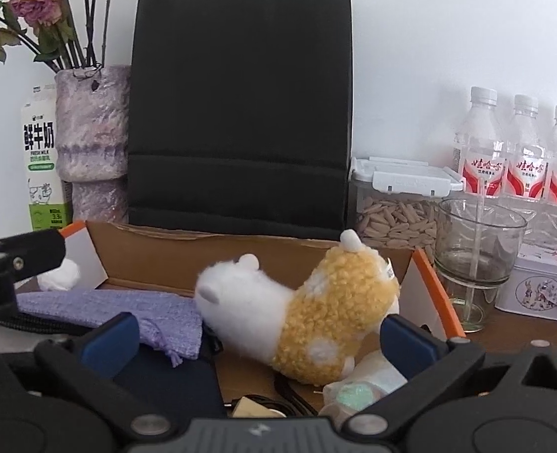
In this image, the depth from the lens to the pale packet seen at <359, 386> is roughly 168 millimetres.
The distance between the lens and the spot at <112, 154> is 426 millimetres.
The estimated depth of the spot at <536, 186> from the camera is 361 millimetres.
